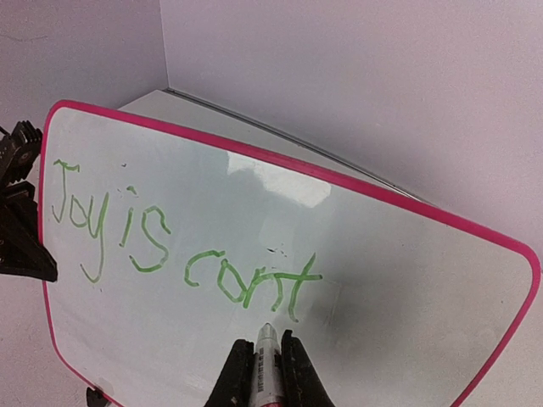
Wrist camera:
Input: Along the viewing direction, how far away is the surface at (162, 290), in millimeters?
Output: 175 millimeters
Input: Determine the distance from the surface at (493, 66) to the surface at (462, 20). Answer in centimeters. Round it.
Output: 8 centimeters
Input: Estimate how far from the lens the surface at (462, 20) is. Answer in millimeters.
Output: 299 millimeters
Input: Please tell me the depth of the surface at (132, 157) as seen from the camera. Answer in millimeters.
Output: 165 millimeters
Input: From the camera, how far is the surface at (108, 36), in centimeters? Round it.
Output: 58 centimeters
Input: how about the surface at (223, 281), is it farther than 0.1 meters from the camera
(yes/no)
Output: Yes
